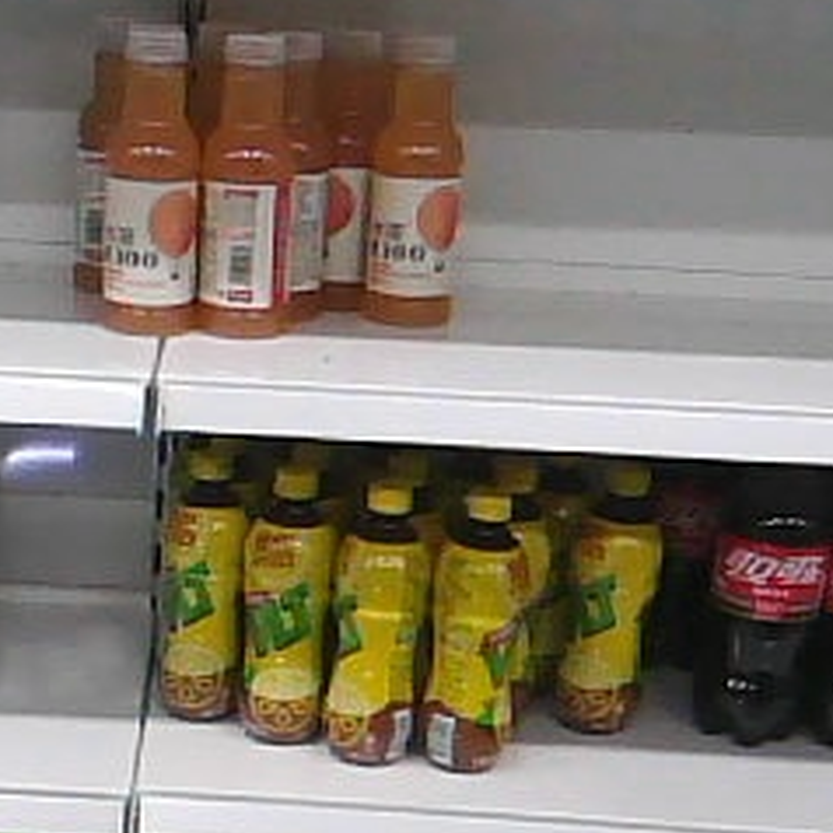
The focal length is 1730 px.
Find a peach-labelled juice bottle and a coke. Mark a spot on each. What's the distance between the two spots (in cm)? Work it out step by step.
Peach-labelled juice bottle: pixel (155, 148), depth ~ 114.9 cm
Coke: pixel (768, 561), depth ~ 125.5 cm
Offset across the image ~ 51.7 cm
Depth offset = 125.5 - 114.9 = 10.6 cm
Total distance = sqrt(offset across the image**2 + depth offset**2) = sqrt(51.7**2 + 10.6**2) = 52.8 cm
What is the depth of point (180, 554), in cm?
127.1
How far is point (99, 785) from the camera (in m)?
1.222
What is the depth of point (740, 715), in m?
1.302
